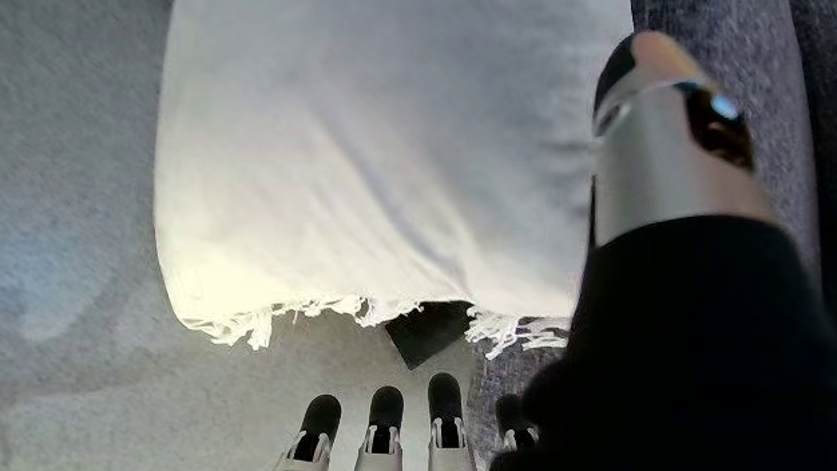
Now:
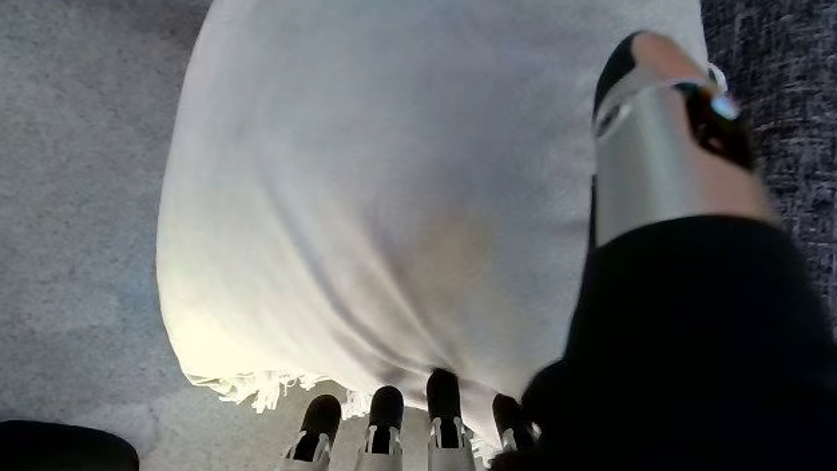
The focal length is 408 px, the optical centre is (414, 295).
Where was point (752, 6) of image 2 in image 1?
[655, 0]
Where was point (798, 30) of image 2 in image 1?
[686, 21]
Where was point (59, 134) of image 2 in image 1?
[22, 80]
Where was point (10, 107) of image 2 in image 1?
out of view
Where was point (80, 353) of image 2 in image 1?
[73, 304]
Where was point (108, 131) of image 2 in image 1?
[73, 78]
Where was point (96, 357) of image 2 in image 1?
[90, 307]
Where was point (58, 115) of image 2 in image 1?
[19, 61]
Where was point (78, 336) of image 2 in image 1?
[68, 287]
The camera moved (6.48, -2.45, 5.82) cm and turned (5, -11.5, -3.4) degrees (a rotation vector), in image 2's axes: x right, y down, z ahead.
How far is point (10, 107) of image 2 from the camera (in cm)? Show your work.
In image 1: out of view, so can't triangulate
Depth ≈ 33.8 cm
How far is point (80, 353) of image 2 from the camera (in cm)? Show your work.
In image 1: (73, 304)
Lens distortion: small
Without the rotation = (73, 304) rotated by (-5, 11.5, 3.4) degrees = (192, 321)
Shift in x = 192 - 80 = 112 px
Pixels from centre = 192 - 414 = -222 px
Depth = (focal length × move right - pixels from centre × move ahead) / shift = (408 × 6.48 - (-222) × 5.82) / 112 = (2643.84 - (-1292.04)) / 112 = 3935.88 / 112 = 35.1 cm
